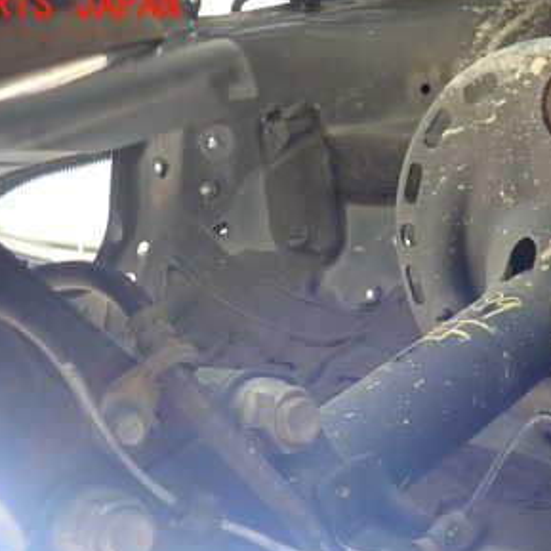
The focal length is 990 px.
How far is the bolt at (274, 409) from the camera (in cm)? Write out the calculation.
Edges: (234, 385), (318, 436)
True size ≈ 3.6 cm
Size in the image = √((318 - 234)² + (436 - 385)²) = 98 px
Distance from the camera = focal length × true size / size in the image = 990 × 3.6 / 98 = 36.4 cm
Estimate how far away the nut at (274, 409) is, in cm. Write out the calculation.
Edges: (233, 384), (317, 437)
True size ≈ 3.7 cm
Size in the image = √((317 - 233)² + (437 - 384)²) = 99 px
Distance from the camera = focal length × true size / size in the image = 990 × 3.7 / 99 = 37.0 cm
